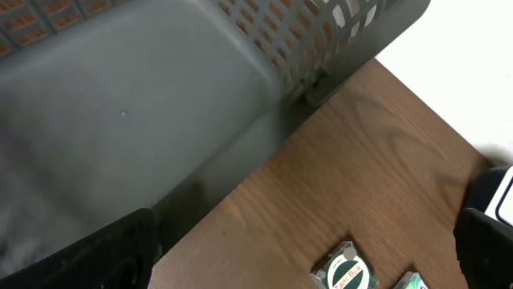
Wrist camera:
Question: Could you tell me how far to the left or right the grey basket near 215,34 is from the fingers in cm?
Answer: 11.8 cm to the left.

Question: How far away does the grey basket near 215,34 sit from the point where this was shot in cm?
Answer: 41.5 cm.

